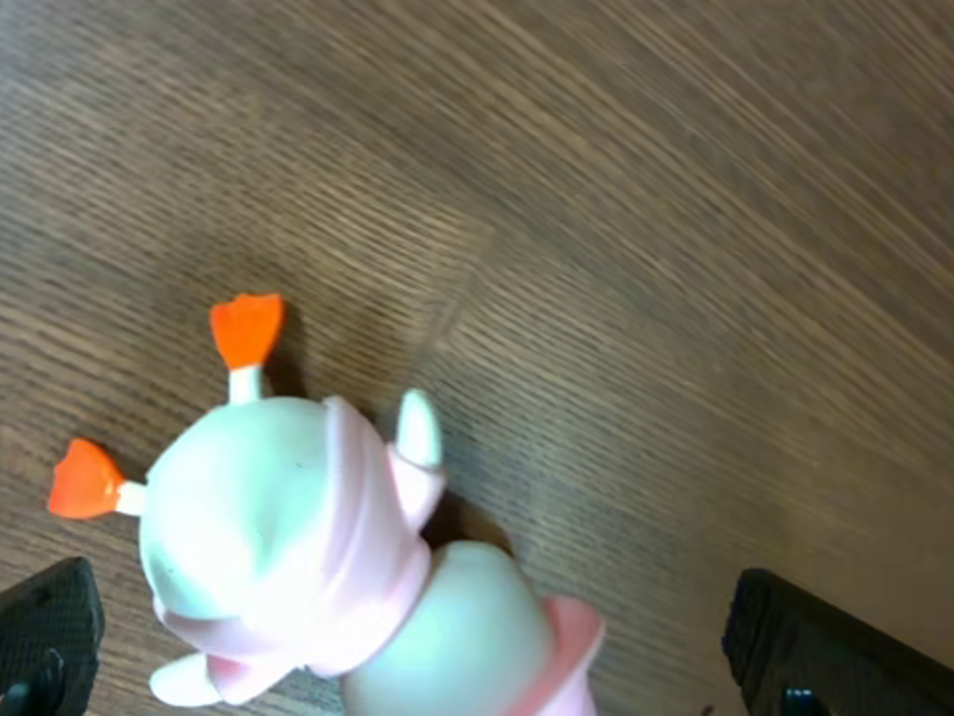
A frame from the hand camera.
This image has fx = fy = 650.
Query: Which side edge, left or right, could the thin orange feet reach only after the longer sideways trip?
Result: right
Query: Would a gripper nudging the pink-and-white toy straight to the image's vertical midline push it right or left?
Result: right
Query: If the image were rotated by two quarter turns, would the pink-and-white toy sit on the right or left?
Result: right
